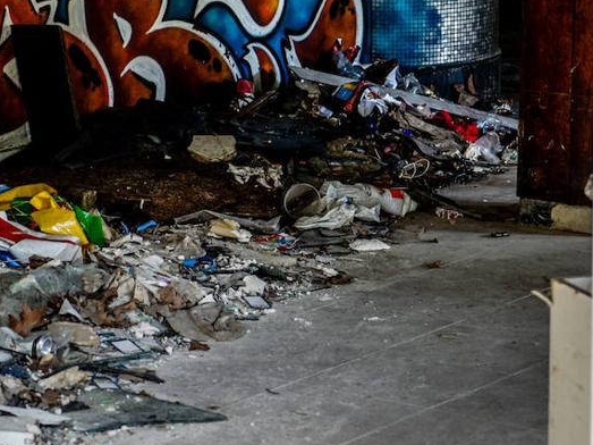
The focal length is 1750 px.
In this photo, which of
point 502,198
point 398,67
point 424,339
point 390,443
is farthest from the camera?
point 398,67

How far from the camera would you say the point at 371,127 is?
1275cm

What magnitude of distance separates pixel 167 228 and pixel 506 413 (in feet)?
10.5

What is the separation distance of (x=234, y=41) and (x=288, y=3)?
26.2 inches

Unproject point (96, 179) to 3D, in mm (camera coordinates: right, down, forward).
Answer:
(-1265, -269, 11053)

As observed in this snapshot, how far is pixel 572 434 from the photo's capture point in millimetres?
6475

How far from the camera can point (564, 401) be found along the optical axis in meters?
6.43

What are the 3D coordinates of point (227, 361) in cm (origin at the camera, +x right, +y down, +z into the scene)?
(-34, 67, 853)

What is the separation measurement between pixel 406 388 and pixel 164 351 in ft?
4.06

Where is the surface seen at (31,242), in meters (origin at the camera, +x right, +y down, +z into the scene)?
(-1.47, 0.11, 9.64)

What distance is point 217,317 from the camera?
907 cm

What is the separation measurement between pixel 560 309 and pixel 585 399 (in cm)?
34

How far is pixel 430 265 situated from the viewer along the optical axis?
1039 cm

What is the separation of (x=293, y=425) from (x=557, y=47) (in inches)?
163

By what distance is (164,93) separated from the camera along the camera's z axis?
13062mm

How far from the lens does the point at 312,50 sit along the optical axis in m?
14.2

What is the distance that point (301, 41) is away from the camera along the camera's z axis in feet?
46.2

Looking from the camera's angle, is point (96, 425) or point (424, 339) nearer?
point (96, 425)

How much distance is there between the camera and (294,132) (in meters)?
12.4

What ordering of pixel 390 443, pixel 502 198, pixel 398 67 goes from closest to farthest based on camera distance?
pixel 390 443, pixel 502 198, pixel 398 67

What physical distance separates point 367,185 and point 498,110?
329cm

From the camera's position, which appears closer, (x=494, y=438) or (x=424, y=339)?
(x=494, y=438)

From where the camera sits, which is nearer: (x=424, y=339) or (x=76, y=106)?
(x=424, y=339)
